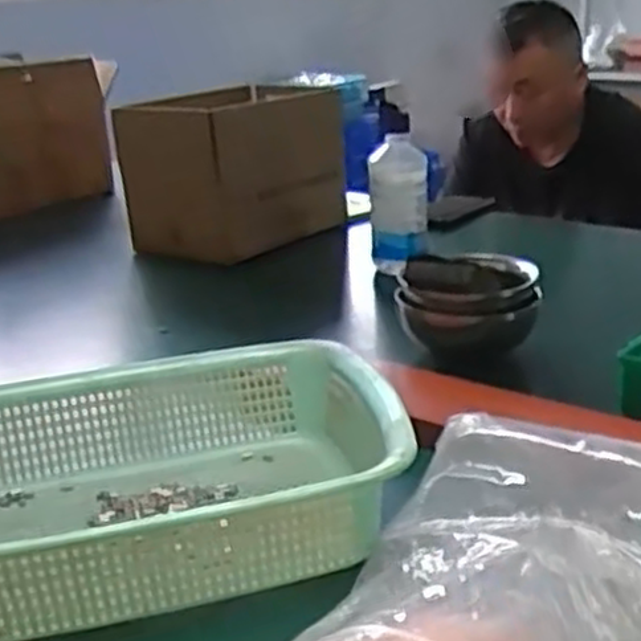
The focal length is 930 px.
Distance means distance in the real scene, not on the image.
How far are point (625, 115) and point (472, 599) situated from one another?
1.542m

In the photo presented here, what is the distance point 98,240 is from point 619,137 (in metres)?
1.034

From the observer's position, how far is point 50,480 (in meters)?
0.660

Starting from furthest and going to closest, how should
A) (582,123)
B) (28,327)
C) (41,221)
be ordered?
(582,123)
(41,221)
(28,327)

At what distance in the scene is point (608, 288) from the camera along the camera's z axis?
135.4cm

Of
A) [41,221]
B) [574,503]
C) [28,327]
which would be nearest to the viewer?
[574,503]

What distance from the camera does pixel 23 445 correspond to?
0.659 meters

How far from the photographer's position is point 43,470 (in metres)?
0.662

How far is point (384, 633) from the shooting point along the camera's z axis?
0.394 metres

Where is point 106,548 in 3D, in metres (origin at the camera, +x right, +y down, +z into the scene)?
(-0.107, 0.116, 0.478)

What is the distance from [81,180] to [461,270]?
102.1 centimetres

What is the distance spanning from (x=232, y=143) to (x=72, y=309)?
0.294 m

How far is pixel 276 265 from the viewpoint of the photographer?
1.246 meters

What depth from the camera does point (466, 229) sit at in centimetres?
139.4

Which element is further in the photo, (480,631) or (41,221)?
(41,221)

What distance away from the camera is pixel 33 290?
48.48 inches

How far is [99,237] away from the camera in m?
1.446

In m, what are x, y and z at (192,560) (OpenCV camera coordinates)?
(-0.066, 0.128, 0.495)

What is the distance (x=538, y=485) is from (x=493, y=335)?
11.84 inches

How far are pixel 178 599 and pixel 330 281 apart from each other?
29.91 inches

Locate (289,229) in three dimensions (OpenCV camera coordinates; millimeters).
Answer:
(-40, -123, 1296)

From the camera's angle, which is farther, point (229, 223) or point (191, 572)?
point (229, 223)

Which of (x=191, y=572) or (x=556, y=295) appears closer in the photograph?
(x=191, y=572)
